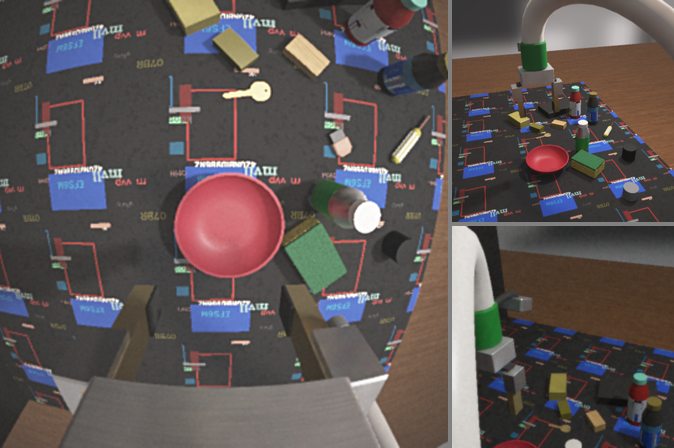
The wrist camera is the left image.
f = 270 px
Question: The bowl @ (229, 225) — how far ahead of the fingertips along the approach axis, in cm?
Answer: 18.5

Question: Tell me the horizontal and vertical moves to align the end effector with the bottle @ (343, 204). I need it in cm. Count right and down as positive.
Answer: (12.4, -4.3)

Question: how far to the cylinder @ (400, 247) from the fingertips
I need it in cm.
Answer: 29.8

Question: Is the block @ (234, 49) inside 16 cm of the manipulator's finger tips?
Answer: no

Question: Tool tip moves 37 cm along its heading. Still short of the sponge @ (314, 254) afterwards?
Answer: no

Question: Along the tool's pointing axis, how far past the tip is the bottle @ (343, 204), in cm?
Answer: 9.9

